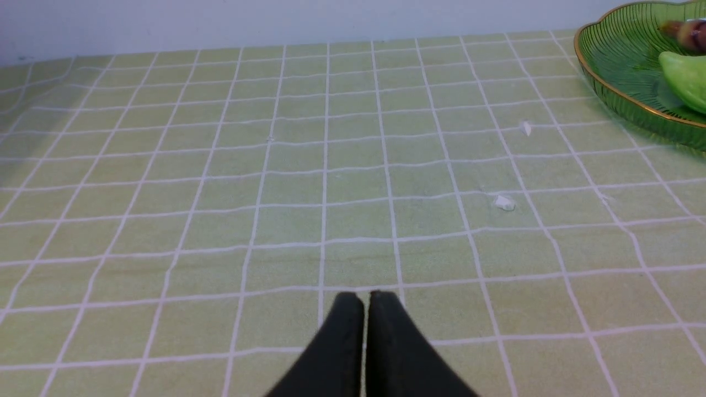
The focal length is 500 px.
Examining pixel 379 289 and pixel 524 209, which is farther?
pixel 524 209

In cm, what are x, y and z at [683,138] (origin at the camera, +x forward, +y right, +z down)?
(36.9, 24.2, -4.9)

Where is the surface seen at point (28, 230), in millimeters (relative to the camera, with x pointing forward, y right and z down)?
(351, -229, 18)

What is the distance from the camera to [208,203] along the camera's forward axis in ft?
1.196

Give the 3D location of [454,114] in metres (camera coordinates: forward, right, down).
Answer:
(0.440, 0.087, -0.079)

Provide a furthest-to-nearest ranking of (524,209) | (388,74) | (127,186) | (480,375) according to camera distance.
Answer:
1. (388,74)
2. (127,186)
3. (524,209)
4. (480,375)

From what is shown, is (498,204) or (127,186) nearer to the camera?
(498,204)

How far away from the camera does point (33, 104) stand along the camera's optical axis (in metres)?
0.491

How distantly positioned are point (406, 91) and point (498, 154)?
12.5cm

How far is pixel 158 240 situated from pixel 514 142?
0.280 meters

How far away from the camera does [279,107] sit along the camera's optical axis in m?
0.464

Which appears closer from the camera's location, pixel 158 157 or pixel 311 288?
pixel 311 288

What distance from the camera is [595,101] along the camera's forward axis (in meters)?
0.444

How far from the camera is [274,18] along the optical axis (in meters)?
0.546

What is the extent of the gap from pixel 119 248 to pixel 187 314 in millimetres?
82

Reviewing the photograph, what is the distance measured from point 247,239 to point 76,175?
170 mm

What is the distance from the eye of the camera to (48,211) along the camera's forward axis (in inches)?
14.39

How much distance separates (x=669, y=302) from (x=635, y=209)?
0.079 metres

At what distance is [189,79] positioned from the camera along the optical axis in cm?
51.6

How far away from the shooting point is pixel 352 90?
1.579 feet

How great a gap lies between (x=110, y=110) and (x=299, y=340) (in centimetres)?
32.9

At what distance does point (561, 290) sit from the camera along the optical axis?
29.0 centimetres

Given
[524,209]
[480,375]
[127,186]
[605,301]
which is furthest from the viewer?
[127,186]
